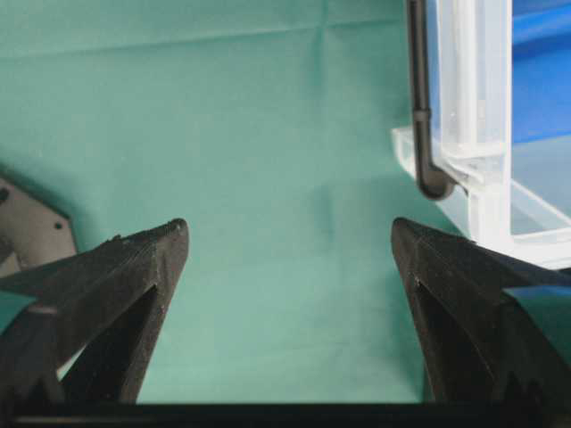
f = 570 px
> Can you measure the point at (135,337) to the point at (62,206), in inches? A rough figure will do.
11 in.
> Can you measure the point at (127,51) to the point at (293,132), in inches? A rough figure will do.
5 in.
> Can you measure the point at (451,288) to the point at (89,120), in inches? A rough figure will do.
12 in.
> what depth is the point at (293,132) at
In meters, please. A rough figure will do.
0.39 m.
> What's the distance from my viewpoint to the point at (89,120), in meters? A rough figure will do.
0.38 m.
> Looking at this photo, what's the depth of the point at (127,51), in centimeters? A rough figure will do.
37 cm.
